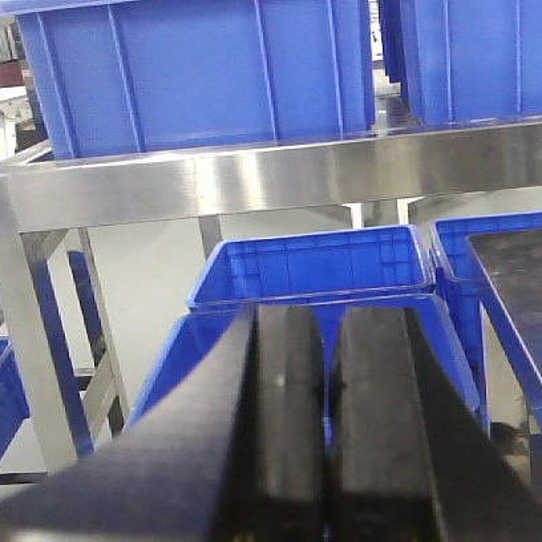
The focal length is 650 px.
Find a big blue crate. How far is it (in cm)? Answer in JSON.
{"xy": [376, 261], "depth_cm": 145.6}
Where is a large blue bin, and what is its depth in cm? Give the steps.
Position in the image: (231, 57)
Endpoints: (36, 84), (368, 46)
Span in pixels = sqrt((368 - 36)^2 + (84 - 46)^2) = 334 px
Physical span: about 32.4 cm
Depth = focal length * physical span / span in pixels = 650 * 32.4 / 334 = 63.1 cm
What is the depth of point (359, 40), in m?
0.61
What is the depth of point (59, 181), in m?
0.61
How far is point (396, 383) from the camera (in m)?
0.09
